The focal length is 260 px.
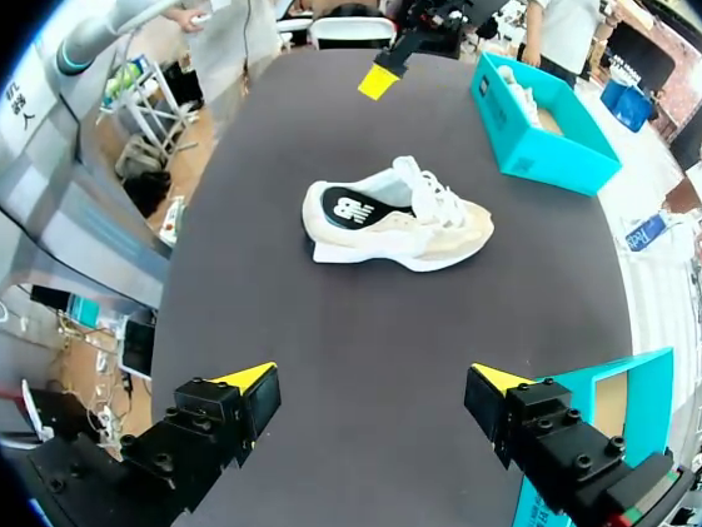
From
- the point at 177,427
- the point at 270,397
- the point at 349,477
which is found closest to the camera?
the point at 177,427

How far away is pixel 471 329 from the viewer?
1.165 ft

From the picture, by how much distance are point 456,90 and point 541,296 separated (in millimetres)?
595

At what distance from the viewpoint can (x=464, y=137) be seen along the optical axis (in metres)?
0.506

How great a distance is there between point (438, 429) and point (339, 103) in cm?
69.7

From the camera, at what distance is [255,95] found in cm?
60.8

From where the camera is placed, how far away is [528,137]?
14.07 inches

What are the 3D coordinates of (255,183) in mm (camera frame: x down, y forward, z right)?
(-156, 474, -187)

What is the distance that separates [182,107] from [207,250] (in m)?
2.551

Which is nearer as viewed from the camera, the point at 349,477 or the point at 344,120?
the point at 349,477

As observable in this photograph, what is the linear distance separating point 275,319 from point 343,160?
0.316m

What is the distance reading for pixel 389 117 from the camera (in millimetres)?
533

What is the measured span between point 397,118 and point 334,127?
14.4cm

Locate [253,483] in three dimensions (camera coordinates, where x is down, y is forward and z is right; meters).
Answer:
(0.333, 0.277, -0.161)

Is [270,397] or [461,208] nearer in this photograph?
[270,397]

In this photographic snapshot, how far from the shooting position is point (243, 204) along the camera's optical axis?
0.457 m

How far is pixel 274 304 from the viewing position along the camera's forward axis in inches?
15.11

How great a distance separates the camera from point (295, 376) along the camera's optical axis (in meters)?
0.344

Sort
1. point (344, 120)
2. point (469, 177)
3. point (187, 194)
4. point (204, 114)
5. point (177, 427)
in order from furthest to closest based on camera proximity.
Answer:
point (204, 114)
point (187, 194)
point (344, 120)
point (469, 177)
point (177, 427)

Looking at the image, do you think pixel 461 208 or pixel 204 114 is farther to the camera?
pixel 204 114

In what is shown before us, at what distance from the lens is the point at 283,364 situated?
13.79 inches

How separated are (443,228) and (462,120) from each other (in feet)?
1.266

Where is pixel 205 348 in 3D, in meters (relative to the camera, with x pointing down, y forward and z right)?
(0.132, 0.361, -0.236)
